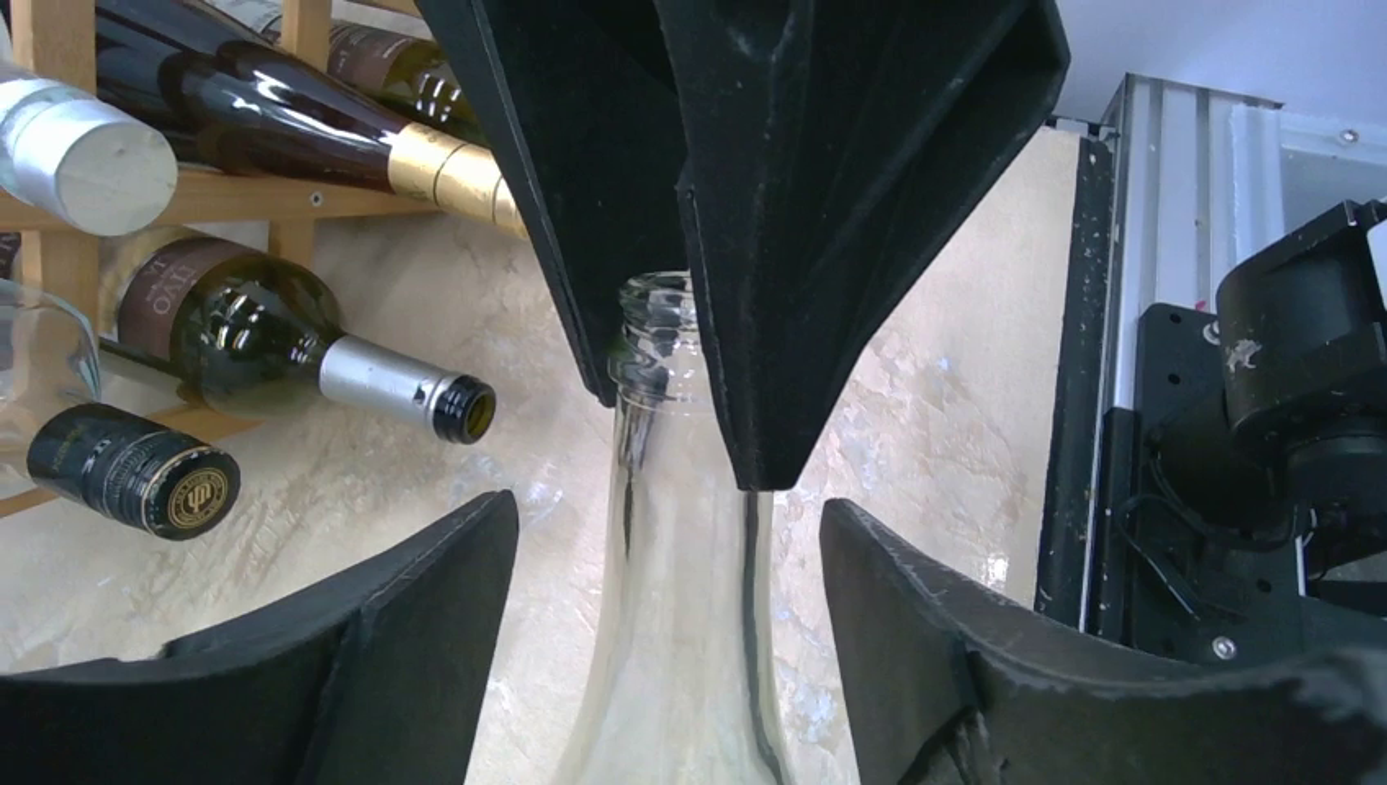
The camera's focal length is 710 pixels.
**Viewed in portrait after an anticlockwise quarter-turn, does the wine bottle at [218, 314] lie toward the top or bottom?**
bottom

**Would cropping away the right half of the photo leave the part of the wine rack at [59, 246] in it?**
yes

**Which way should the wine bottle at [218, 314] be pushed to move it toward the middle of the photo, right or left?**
right

